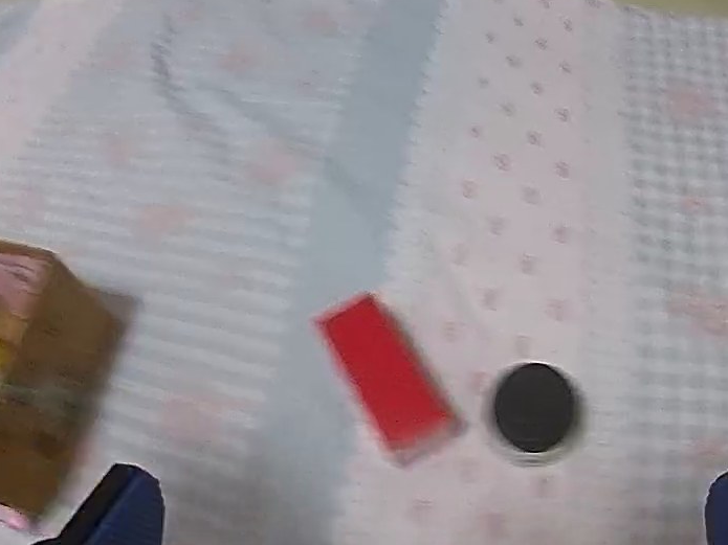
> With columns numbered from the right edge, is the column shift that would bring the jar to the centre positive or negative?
positive
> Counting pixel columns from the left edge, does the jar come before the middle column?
no
